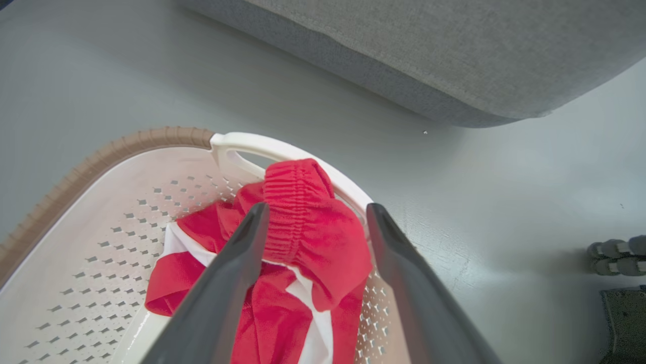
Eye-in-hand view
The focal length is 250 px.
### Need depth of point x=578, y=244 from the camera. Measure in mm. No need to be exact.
363

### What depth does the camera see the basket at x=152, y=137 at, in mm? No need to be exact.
147

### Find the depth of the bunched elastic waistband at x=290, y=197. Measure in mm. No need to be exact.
126

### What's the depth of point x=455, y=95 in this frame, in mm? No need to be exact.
237

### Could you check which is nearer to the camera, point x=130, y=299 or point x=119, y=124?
point x=130, y=299

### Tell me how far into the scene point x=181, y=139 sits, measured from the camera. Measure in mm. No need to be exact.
152

